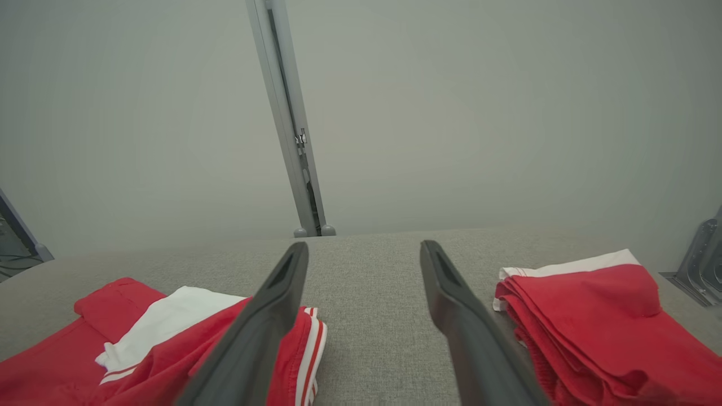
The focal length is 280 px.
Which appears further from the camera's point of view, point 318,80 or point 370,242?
point 318,80

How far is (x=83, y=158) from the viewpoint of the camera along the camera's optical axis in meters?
0.74

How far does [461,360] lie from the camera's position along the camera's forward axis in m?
0.07

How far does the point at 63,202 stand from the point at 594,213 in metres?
1.48

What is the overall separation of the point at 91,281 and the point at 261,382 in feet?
1.72

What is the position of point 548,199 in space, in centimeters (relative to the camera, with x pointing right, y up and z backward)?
(44.9, 6.0, -65.3)

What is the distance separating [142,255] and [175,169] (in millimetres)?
332

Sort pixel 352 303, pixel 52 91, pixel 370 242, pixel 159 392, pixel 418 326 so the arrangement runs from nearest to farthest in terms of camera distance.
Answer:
1. pixel 159 392
2. pixel 418 326
3. pixel 352 303
4. pixel 370 242
5. pixel 52 91

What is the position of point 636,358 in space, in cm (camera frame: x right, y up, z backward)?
(17.1, -8.2, -16.2)

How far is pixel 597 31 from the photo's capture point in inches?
19.37

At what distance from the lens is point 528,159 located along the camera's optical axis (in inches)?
24.33

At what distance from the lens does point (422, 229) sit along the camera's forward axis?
73.5cm

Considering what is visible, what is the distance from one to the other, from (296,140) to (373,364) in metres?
0.57

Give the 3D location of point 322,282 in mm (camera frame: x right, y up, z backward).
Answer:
(-45, -70, -339)

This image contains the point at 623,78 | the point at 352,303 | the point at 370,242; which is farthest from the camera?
the point at 623,78

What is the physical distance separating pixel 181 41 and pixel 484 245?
2.388 ft

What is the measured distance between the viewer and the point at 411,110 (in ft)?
1.99

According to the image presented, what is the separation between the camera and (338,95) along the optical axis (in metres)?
0.61

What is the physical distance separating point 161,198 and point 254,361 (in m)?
0.89

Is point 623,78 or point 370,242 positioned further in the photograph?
point 623,78

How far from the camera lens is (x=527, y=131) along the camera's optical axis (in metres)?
0.59

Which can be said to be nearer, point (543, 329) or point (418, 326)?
point (543, 329)

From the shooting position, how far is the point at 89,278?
16.56 inches
